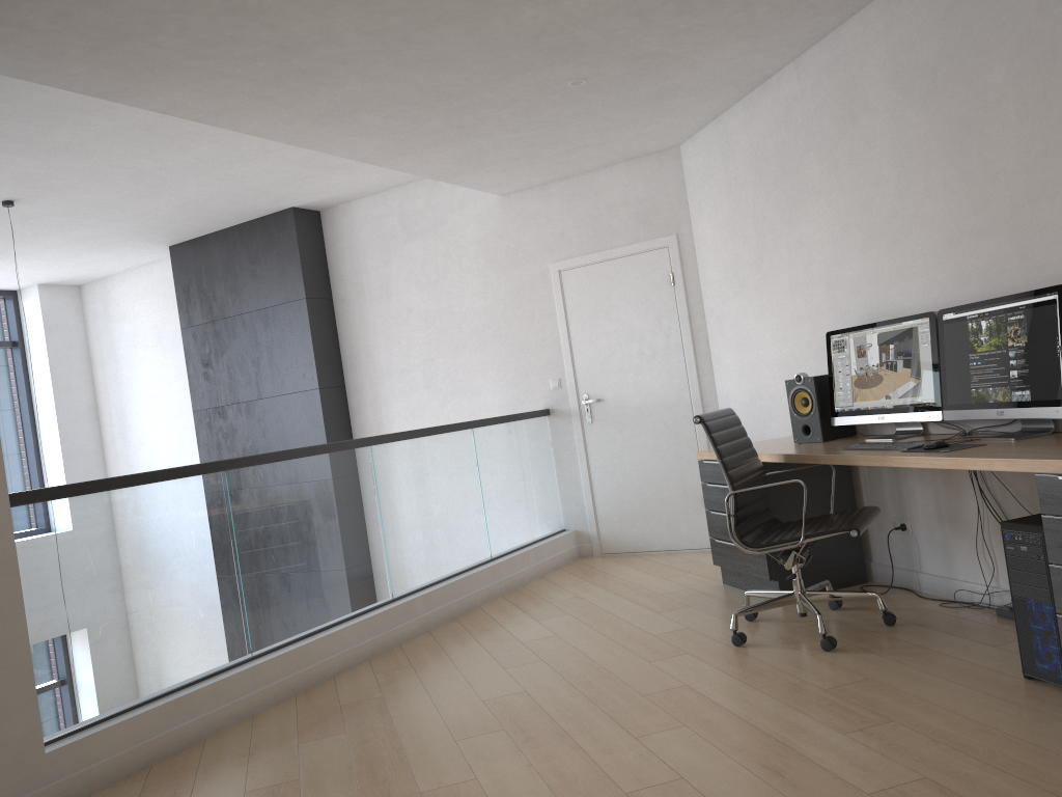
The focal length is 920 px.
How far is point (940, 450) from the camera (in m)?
3.482
